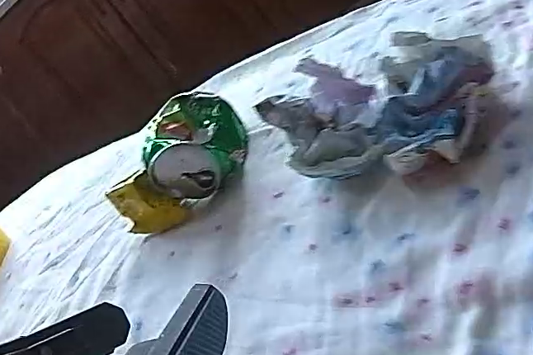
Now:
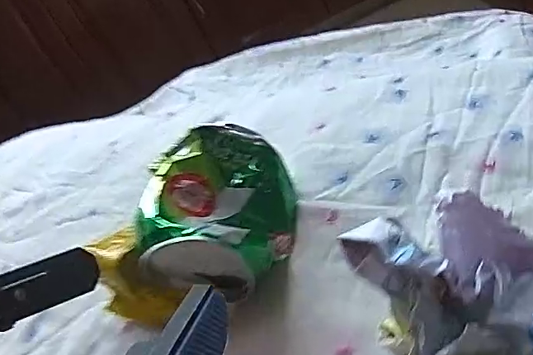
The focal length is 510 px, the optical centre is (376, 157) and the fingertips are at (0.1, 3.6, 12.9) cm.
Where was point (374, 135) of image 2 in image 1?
[292, 83]
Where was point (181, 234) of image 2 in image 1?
[171, 145]
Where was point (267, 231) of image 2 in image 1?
[228, 149]
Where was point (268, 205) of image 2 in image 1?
[228, 135]
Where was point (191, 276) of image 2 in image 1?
[181, 179]
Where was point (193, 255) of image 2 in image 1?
[180, 156]
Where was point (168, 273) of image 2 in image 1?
[167, 182]
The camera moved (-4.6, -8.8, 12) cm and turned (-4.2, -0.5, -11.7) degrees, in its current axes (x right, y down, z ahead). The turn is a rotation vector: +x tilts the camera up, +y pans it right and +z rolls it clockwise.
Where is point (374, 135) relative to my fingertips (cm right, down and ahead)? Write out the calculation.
In image 1: (292, 83)
Lens distortion: small
Corrected for the turn = (292, 83) rotated by (4.2, 0.5, 11.7) degrees = (316, 29)
Disparity in y = 29 - 135 = -106 px
Pixels from centre = 29 - 157 = -128 px
Depth = (focal length · move down - pixels from centre · move ahead) / disparity = (510 · (-8.8) - (-128) · 12) / (-106) = (-4488 - (-1536)) / (-106) = -2952 / (-106) = 27.8 cm
Right of the camera = (x - centre x) · depth / focal length = (374 - 376) · 27.8 / 510 = -0.1 cm
Down from the camera = (y - centre y) · depth / focal length = (135 - 157) · 27.8 / 510 = -1.2 cm
Offset = (right, down, depth) - fingertips = (-0.1, -1.2, 27.8) - (0.1, 3.6, 12.9) = (-0.2, -4.8, 14.9) cm
Would the fingertips close on that exact spot? no
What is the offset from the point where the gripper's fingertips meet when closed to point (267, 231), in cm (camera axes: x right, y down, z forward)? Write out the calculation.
In image 1: (228, 149)
Lens distortion: small
Corrected for the turn = (228, 149) rotated by (4.2, 0.5, 11.7) degrees = (240, 82)
Disparity in y = 82 - 231 = -149 px
Pixels from centre = 82 - 157 = -75 px
Depth = (focal length · move down - pixels from centre · move ahead) / disparity = (510 · (-8.8) - (-75) · 12) / (-149) = (-4488 - (-900)) / (-149) = -3588 / (-149) = 24.1 cm
Right of the camera ≈ -5.3 cm
Down from the camera ≈ 3.6 cm
Offset = (right, down, depth) - fingertips = (-5.3, 3.6, 24.1) - (0.1, 3.6, 12.9) = (-5.4, 0.0, 11.2) cm
Would the fingertips close on that exact spot? no
